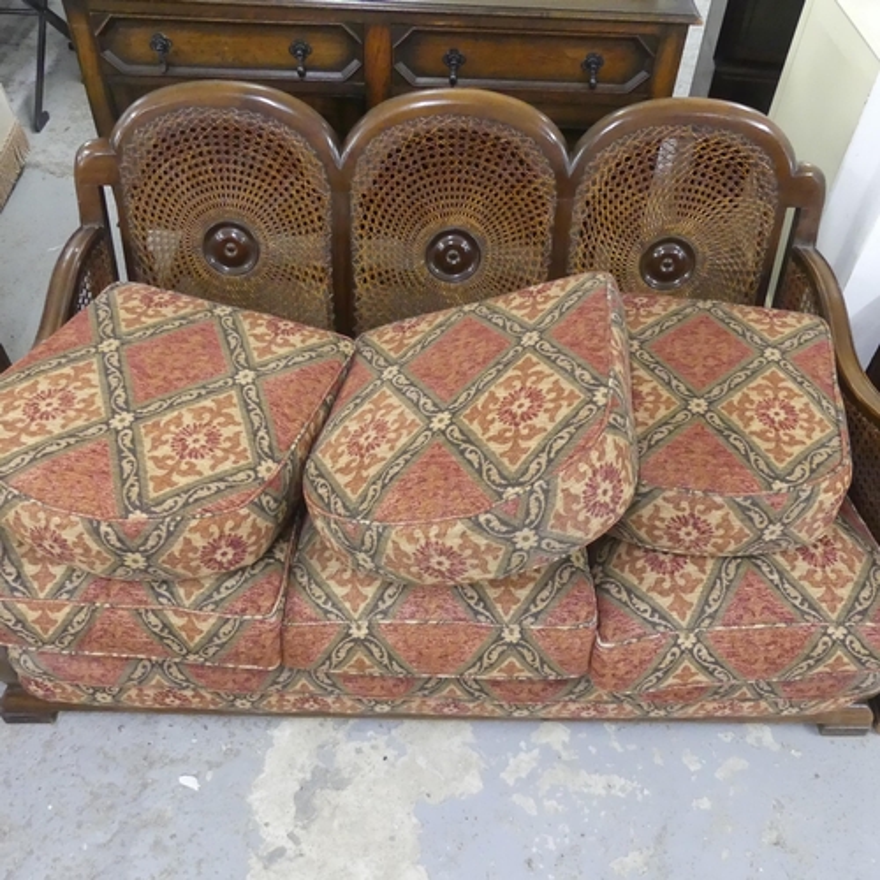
**Question:** will need to grip the cane back panel at pixel x=227, y=208, how wide is it
I need it in cm.
**Answer:** Just about 45 centimetres.

**Question:** What's the range from the camera to the floral patterned cushion at pixel x=481, y=435? I need it in cm.
**Answer:** 229 centimetres.

**Question:** What does the floral patterned cushion at pixel x=481, y=435 measure across? I need it in cm.
**Answer:** About 48 centimetres across.

**Question:** What is the maximum extent of the sideboard drawer at pixel x=231, y=48? I need it in cm.
**Answer:** It measures roughly 59 centimetres.

